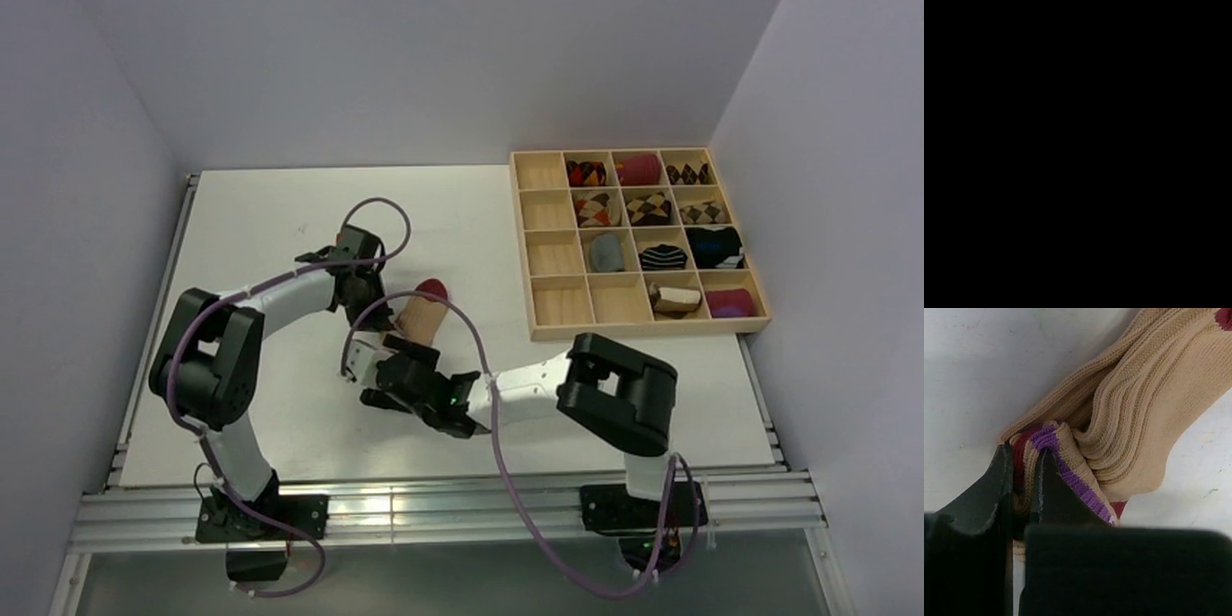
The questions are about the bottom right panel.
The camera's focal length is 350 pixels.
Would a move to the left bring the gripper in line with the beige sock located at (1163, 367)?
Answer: No.
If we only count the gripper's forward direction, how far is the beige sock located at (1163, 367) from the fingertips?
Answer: 2.8 cm.
